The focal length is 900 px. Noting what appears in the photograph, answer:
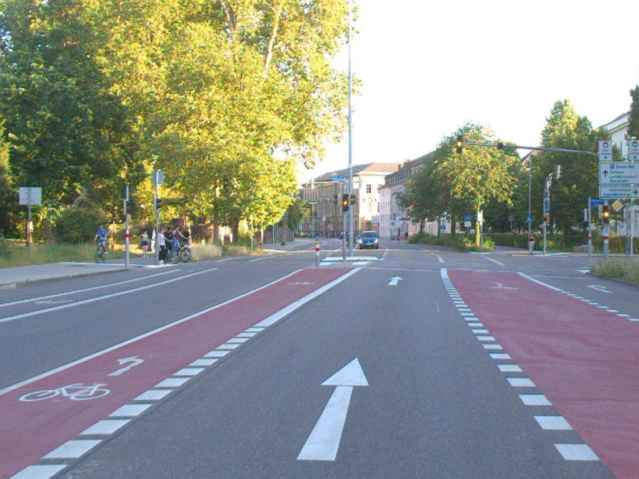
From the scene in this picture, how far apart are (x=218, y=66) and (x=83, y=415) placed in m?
52.5

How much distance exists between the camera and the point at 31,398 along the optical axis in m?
8.46

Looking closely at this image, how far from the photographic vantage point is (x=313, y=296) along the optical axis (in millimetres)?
20397

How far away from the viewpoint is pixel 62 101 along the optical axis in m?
76.1

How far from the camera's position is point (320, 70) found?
70448 mm

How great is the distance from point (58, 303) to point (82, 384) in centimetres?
1151

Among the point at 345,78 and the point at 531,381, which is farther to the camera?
the point at 345,78

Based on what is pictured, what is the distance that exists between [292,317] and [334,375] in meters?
6.15

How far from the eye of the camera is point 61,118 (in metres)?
74.7

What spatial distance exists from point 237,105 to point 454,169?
18174 millimetres

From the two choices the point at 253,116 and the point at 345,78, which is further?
the point at 345,78

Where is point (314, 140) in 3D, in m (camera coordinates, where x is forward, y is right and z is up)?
(71.61, -0.41, 7.42)

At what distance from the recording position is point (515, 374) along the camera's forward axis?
31.0ft

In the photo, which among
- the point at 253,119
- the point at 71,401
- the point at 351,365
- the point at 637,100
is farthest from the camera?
the point at 637,100

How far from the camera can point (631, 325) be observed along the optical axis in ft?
48.5

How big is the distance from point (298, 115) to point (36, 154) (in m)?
21.8

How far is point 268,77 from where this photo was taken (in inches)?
2804

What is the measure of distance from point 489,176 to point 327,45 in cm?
1653

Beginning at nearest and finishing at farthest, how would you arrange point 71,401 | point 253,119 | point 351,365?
point 71,401, point 351,365, point 253,119

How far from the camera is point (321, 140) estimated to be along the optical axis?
72.7m

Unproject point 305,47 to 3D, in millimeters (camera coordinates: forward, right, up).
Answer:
(68254, -1048, 13803)

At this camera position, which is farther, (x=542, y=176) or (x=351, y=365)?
(x=542, y=176)

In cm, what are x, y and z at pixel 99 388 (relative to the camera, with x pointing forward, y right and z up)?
(883, -207, -135)
